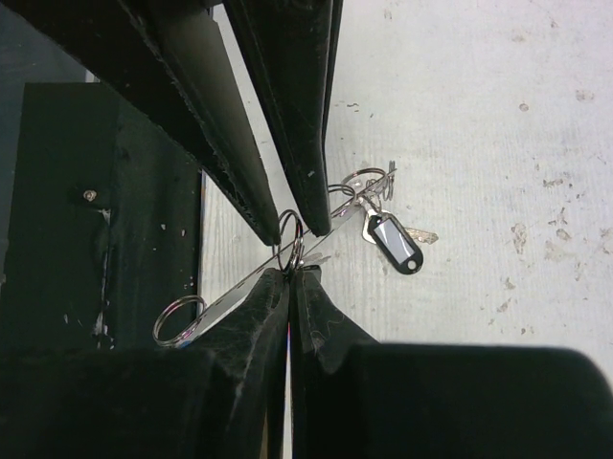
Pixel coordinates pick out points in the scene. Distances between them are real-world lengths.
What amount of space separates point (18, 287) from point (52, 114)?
12.8cm

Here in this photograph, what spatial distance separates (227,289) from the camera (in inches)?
11.30

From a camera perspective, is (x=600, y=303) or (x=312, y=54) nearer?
(x=312, y=54)

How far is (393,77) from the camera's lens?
0.32 m

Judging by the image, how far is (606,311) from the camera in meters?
0.29

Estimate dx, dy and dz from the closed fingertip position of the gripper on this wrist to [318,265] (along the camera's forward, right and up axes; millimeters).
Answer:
(138, 15, -7)

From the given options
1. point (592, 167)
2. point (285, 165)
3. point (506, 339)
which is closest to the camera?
point (285, 165)

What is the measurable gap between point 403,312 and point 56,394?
27.4 cm

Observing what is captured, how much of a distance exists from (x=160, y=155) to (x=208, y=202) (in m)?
0.05

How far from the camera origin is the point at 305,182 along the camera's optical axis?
113 millimetres

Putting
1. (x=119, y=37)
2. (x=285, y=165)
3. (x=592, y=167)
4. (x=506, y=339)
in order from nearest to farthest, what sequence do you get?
1. (x=119, y=37)
2. (x=285, y=165)
3. (x=506, y=339)
4. (x=592, y=167)

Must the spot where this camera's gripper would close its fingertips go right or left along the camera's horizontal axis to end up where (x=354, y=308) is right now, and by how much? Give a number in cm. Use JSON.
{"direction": "right", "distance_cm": 4.0}

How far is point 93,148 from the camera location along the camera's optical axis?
0.980ft

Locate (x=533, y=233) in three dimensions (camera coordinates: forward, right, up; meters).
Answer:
(0.301, 0.162, -0.003)

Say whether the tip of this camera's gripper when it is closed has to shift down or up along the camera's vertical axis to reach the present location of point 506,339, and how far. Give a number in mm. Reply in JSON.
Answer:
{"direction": "down", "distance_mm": 58}

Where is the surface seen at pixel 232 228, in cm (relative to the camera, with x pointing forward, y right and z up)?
(29.4, -5.3, 0.1)

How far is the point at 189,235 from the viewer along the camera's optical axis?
29.2 cm

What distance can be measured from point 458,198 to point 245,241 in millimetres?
156

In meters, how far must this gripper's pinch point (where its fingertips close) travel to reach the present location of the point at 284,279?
0.01

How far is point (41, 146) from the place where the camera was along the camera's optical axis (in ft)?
0.98

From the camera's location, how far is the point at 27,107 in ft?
0.99

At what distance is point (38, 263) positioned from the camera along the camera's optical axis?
0.28m

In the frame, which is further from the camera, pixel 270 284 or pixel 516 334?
pixel 516 334

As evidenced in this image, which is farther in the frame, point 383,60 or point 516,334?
point 383,60

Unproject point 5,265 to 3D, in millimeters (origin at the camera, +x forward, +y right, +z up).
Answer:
(283, -211, -25)

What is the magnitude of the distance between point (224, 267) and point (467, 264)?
17.1cm

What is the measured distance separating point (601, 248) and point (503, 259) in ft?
0.24
